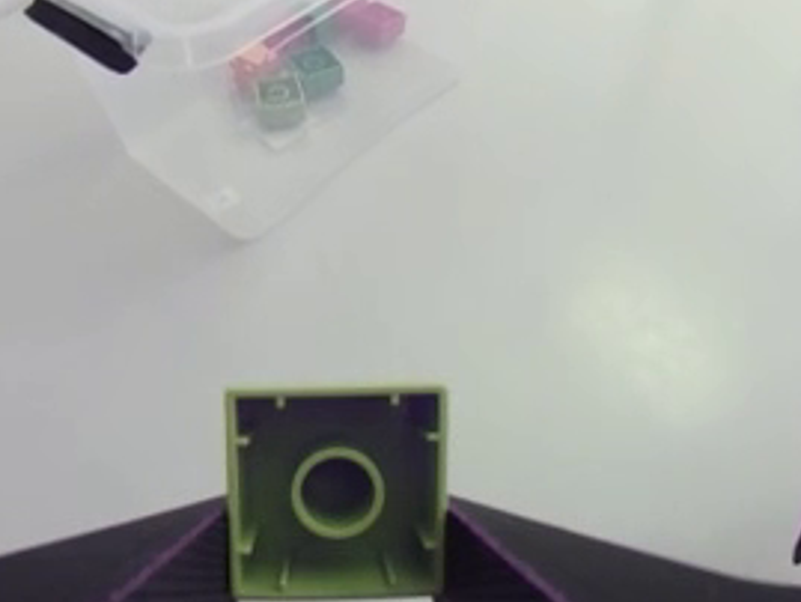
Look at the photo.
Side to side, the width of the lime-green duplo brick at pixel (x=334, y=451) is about 3.3cm.
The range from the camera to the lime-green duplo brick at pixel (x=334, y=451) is 10.0cm.
